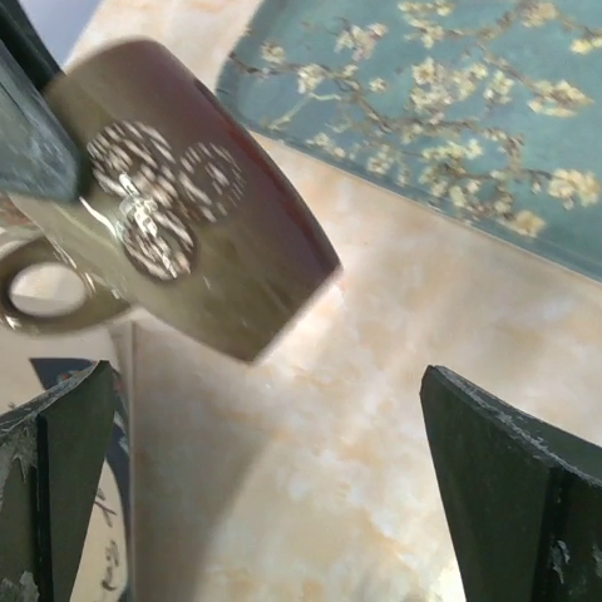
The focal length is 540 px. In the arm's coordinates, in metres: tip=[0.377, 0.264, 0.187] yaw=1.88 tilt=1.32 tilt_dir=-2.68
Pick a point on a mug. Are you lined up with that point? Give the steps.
Mug: pixel (188, 238)
Spot straight below the gripper: (443, 453)
Gap right in the image ≈ -0.004 m
Gap up in the image ≈ 0.028 m
Image right, in the arm's axes = (cos(yaw), sin(yaw)) = (cos(1.88), sin(1.88)) = (-0.304, 0.953)
Image up, in the arm's axes = (-sin(yaw), cos(yaw)) = (-0.953, -0.304)
Move = gap right × image right + gap up × image up = -0.004 × (-0.304, 0.953) + 0.028 × (-0.953, -0.304) = (-0.025, -0.012) m
Goal = tip + move = (0.377, 0.264) + (-0.025, -0.012) = (0.352, 0.252) m
Distance to move = √((-0.025)² + (-0.012)²) = 0.028 m
Lined up (within 0.02 m)? 0.028 ≥ 0.02, so no
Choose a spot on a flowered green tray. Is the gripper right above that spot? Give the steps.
Flowered green tray: pixel (591, 124)
Spot straight below the gripper: (443, 453)
Gap right in the image ≈ 0.102 m
Gap up in the image ≈ 0.158 m
Image right, in the arm's axes = (cos(yaw), sin(yaw)) = (cos(1.88), sin(1.88)) = (-0.304, 0.953)
Image up, in the arm's axes = (-sin(yaw), cos(yaw)) = (-0.953, -0.304)
Move = gap right × image right + gap up × image up = 0.102 × (-0.304, 0.953) + 0.158 × (-0.953, -0.304) = (-0.182, 0.049) m
Goal = tip + move = (0.377, 0.264) + (-0.182, 0.049) = (0.195, 0.313) m
Distance to move = √((-0.182)² + 0.049²) = 0.188 m
Lined up (within 0.02 m)? 0.188 ≥ 0.02, so no
